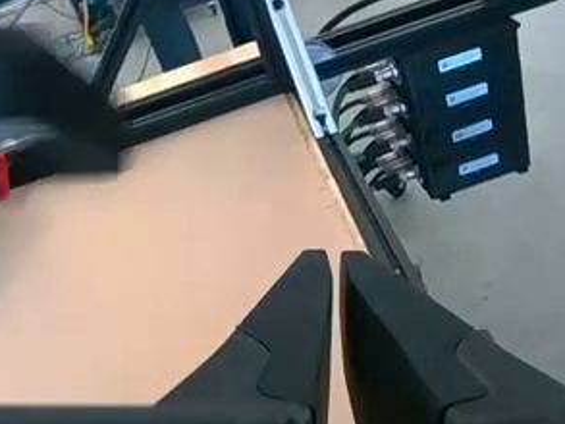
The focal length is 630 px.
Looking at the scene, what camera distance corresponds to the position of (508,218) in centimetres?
163.1

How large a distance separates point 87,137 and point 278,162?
1.171 ft

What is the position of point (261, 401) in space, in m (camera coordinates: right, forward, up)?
(-0.002, 0.060, -0.018)

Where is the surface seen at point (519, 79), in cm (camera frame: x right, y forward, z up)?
(24.7, 64.4, 13.8)

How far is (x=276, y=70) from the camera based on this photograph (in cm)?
60.2

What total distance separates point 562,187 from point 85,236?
147.2 centimetres

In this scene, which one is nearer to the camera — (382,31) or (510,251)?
(382,31)

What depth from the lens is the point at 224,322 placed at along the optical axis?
386mm

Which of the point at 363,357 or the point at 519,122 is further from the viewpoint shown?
the point at 519,122

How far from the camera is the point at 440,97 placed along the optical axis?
0.64 meters

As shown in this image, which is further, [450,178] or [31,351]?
[450,178]

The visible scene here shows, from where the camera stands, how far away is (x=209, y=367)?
2.65 inches

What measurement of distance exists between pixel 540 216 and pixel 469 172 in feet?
3.36

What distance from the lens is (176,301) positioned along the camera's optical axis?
41.4cm

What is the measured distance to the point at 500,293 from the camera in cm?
144.5

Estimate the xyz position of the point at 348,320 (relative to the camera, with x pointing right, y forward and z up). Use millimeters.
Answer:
(10, 94, -16)

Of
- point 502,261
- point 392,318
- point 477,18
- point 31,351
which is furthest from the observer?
point 502,261

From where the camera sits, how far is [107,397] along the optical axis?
365mm

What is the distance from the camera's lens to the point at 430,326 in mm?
77

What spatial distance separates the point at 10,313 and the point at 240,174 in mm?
203

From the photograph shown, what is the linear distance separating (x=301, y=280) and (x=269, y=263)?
1.070 ft

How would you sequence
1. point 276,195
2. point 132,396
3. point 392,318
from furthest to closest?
point 276,195 > point 132,396 > point 392,318

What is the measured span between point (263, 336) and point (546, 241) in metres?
1.59
